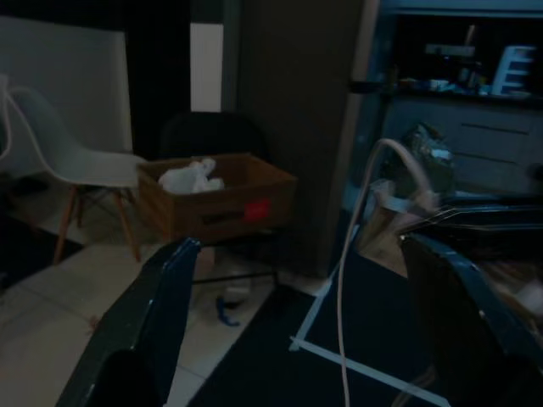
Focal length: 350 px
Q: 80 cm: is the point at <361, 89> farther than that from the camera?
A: yes
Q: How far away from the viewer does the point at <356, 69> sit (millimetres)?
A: 1157 mm
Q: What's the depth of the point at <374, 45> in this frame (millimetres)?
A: 1125 mm
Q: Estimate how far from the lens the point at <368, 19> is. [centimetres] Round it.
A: 108 cm
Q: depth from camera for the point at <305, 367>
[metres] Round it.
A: 1.04 m
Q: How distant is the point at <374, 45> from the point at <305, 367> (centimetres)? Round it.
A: 104 cm
